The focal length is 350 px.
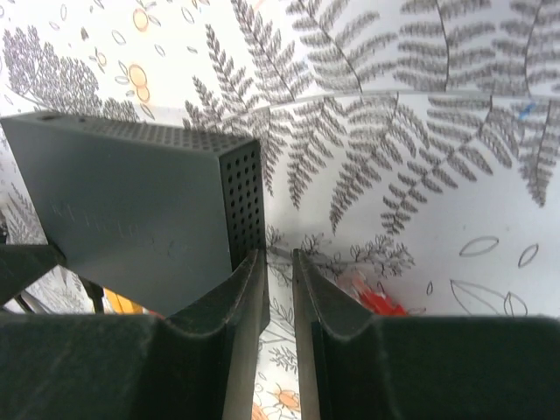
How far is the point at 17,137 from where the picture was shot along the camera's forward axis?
0.187 m

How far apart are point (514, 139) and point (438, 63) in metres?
0.030

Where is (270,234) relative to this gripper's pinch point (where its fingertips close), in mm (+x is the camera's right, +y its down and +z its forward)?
(-3, -10, 5)

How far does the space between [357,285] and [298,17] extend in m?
0.101

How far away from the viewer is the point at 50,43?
0.587ft

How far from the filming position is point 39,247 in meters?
0.213

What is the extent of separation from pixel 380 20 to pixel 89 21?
13.5 centimetres

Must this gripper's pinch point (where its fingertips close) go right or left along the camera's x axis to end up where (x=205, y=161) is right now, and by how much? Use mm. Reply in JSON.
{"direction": "left", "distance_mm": 25}

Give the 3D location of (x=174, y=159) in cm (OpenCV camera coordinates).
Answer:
(-4.0, -2.0, 12.9)

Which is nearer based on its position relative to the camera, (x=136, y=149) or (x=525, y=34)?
(x=525, y=34)

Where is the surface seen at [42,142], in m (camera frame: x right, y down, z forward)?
(-0.123, -0.037, 0.176)

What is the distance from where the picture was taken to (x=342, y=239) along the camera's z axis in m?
0.136

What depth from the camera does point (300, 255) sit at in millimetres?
136

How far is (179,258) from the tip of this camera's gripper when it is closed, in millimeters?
44

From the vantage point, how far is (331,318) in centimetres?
7.7

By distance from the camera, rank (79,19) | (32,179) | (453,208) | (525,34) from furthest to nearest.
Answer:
(32,179) → (79,19) → (453,208) → (525,34)

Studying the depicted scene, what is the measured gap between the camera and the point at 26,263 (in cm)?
20.6

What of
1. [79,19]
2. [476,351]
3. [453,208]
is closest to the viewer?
[476,351]

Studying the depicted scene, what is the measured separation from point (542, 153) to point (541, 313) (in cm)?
5.3

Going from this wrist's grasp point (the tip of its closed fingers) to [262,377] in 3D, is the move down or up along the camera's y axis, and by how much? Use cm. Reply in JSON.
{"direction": "down", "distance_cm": 8.0}

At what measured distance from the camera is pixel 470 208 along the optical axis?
0.351ft

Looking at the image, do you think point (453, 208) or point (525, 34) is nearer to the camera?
point (525, 34)

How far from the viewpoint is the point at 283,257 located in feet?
0.514

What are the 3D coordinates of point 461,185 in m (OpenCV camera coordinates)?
(0.056, -0.009, 0.106)

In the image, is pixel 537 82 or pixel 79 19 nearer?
pixel 537 82

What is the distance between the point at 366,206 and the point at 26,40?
0.205 m

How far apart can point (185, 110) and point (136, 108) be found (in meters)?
0.033
